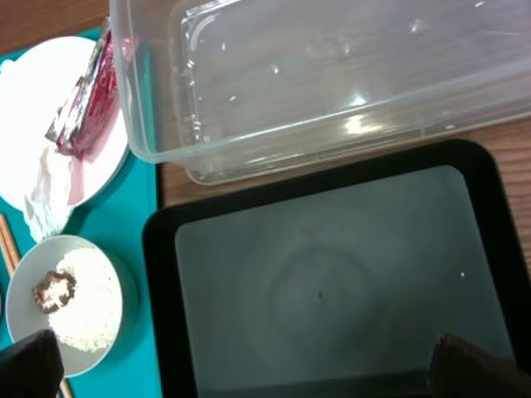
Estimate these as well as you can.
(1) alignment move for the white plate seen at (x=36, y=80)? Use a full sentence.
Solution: To point right at the white plate seen at (x=36, y=80), I need to shift 226mm left and 27mm up.
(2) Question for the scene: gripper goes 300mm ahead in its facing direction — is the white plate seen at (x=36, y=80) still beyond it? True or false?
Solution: true
